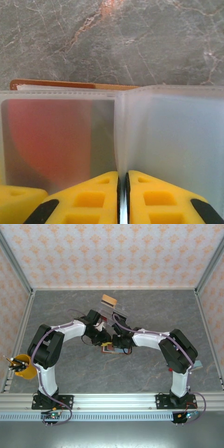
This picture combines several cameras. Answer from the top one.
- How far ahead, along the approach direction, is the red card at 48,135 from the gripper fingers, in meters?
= 0.012
